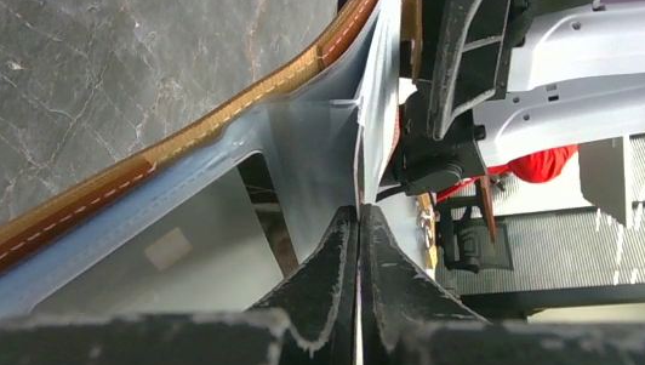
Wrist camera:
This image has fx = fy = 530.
> I'm checking: the spot at x=515, y=55 further than 30 in from the camera? Yes or no?
no
> What's the camera depth reading for the spot at x=7, y=211? Measure in inches.
roughly 7.6 in
> what depth is the spot at x=136, y=86 at
Measure in inches.
roughly 10.4 in
> how far away is the spot at x=603, y=142 from the camera in this shot
Measure in inches.
roughly 42.4 in
> I'd like the distance from the camera to the spot at x=401, y=186. Measure in inches.
roughly 18.7 in
> what is distance of the spot at x=70, y=360 to the camera
Measure in inches.
roughly 1.3 in
> Please estimate how far the spot at x=401, y=186 lies from the spot at x=136, y=86. Measure in inches.
roughly 10.8 in
> distance camera the spot at x=121, y=127
Measure in inches.
roughly 9.9 in
